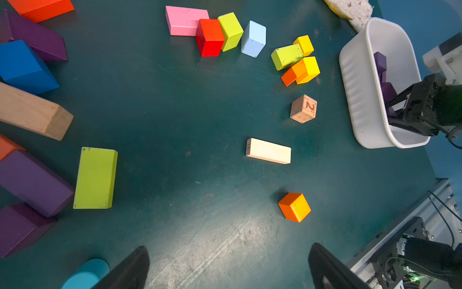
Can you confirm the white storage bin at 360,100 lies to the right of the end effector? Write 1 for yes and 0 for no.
1
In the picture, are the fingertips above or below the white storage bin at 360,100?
below
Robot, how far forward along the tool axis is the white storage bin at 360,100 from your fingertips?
10.6 in
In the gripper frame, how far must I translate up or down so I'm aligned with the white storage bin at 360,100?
up by 1.5 in
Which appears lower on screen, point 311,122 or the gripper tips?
the gripper tips
